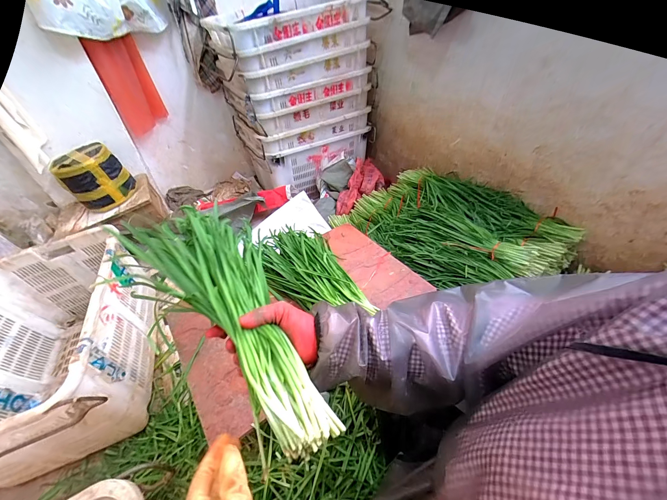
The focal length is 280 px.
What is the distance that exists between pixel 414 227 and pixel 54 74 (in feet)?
5.34

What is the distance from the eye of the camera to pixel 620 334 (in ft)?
0.66

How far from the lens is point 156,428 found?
85.5 cm

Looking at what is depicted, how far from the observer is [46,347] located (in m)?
1.10

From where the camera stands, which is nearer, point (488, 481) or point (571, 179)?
point (488, 481)

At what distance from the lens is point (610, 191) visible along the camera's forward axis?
93.1 cm

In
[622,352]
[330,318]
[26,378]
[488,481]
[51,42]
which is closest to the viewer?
[622,352]

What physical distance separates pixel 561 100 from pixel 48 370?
6.847ft

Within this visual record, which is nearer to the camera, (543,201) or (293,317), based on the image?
(293,317)

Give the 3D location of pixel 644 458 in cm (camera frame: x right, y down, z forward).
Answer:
(18.1, 12.2, 16.3)

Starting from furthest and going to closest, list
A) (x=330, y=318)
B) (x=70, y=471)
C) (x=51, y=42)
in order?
(x=51, y=42) > (x=70, y=471) > (x=330, y=318)

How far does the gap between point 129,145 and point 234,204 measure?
26.83 inches

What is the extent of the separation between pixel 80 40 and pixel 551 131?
1.89 m

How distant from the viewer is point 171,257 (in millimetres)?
395

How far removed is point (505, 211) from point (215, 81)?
1.66 m

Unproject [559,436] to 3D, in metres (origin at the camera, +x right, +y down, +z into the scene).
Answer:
(0.169, 0.139, 0.209)

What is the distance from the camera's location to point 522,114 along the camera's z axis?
104.3 cm

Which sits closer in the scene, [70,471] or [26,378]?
[70,471]

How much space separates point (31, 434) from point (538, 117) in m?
1.71

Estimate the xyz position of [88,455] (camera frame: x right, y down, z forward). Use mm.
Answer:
(-733, 615, 840)

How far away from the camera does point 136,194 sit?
136.2 centimetres

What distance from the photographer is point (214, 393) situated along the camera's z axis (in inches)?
22.02

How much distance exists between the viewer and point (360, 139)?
1.77m
